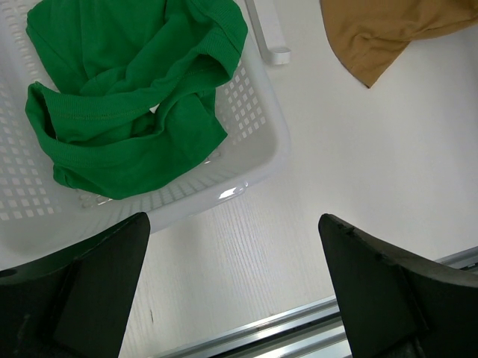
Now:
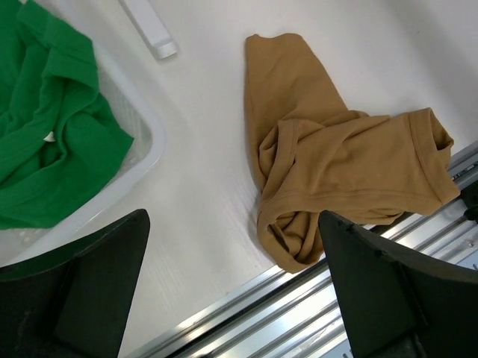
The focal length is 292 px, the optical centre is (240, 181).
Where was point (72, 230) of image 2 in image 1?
[174, 217]
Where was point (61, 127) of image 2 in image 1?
[173, 102]
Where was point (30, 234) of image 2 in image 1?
[93, 200]
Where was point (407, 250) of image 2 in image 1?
on the gripper
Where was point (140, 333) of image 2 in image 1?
[176, 333]
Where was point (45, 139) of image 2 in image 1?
[150, 109]
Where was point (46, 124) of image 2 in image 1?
[160, 95]
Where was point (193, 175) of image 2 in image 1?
[269, 188]
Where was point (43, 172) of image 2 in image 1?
[134, 142]
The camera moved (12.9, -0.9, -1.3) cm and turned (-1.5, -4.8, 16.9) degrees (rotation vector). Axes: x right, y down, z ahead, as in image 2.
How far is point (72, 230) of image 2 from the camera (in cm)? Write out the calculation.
In image 1: (174, 217)
Lens distortion: small
Without the rotation = (174, 217) rotated by (1.5, 4.8, -16.9) degrees = (211, 223)
Shift in x = 211 - 72 = 139 px
Pixels from centre = 211 - 240 = -29 px
Depth = (focal length * move right - pixels from centre * move ahead) / shift = (292 * 12.9 - (-29) * (-1.3)) / 139 = (3766.8 - 37.7) / 139 = 3729.1 / 139 = 26.8 cm
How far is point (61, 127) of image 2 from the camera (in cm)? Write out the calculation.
In image 1: (173, 102)
Lens distortion: small
Without the rotation = (173, 102) rotated by (1.5, 4.8, -16.9) degrees = (177, 115)
Shift in x = 177 - 61 = 116 px
Pixels from centre = 177 - 240 = -63 px
Depth = (focal length * move right - pixels from centre * move ahead) / shift = (292 * 12.9 - (-63) * (-1.3)) / 116 = (3766.8 - 81.9) / 116 = 3684.9 / 116 = 31.8 cm
